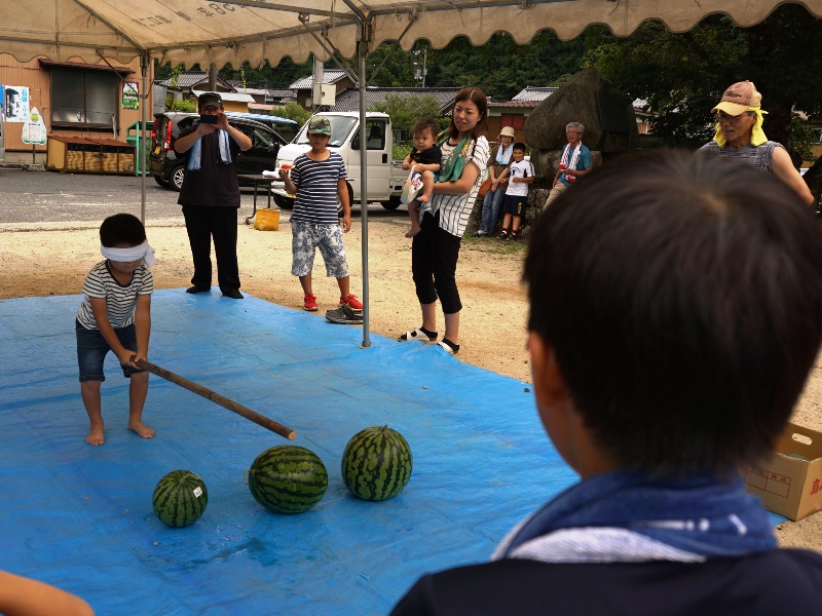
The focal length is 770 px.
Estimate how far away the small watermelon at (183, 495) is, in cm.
297.3
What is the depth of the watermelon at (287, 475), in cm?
309.4
